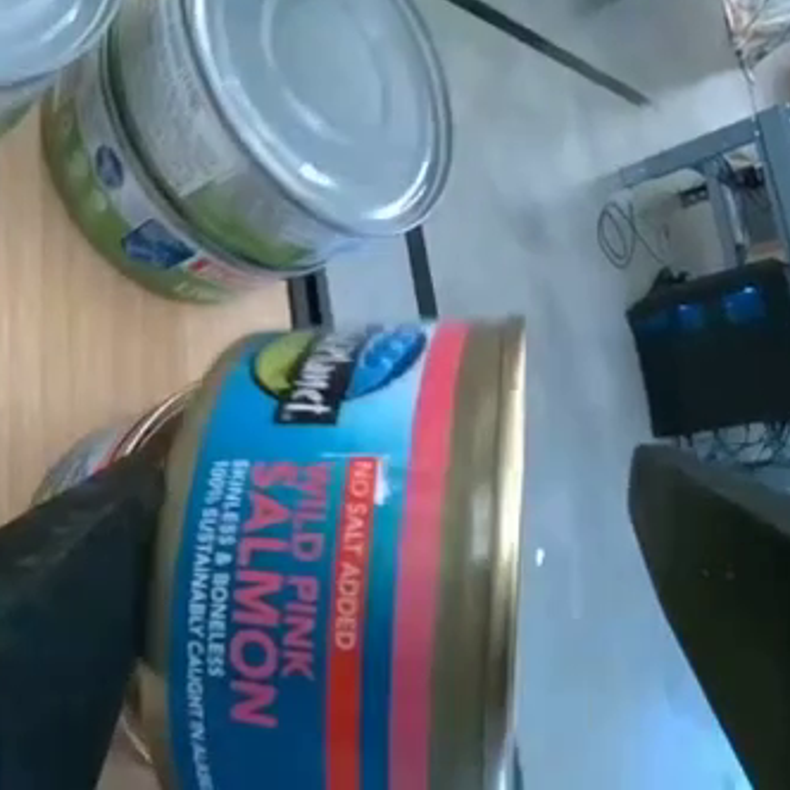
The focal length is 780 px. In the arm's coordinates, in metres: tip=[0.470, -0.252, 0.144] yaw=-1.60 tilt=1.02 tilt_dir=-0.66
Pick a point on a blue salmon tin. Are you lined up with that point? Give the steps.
Blue salmon tin: pixel (353, 557)
Going straight down, the gripper lands at: (65, 567)
Gap right in the picture ≈ -0.019 m, ignoring height (the point only appears right of the landing spot because of the viewpoint)
Gap up in the picture ≈ -0.012 m
Picture right, in the arm's axes = (cos(yaw), sin(yaw)) = (cos(-1.60), sin(-1.60)) = (-0.029, -1.000)
Picture up, in the arm's axes = (-sin(yaw), cos(yaw)) = (1.000, -0.029)
Move = gap right · picture right + gap up · picture up = -0.019 · (-0.029, -1.000) + (-0.012) · (1.000, -0.029) = (-0.011, 0.019) m
Goal = tip + move = (0.470, -0.252) + (-0.011, 0.019) = (0.459, -0.233) m
Distance to move = √((-0.011)² + 0.019²) = 0.022 m
Lined up (within 0.02 m)? 0.022 ≥ 0.02, so no
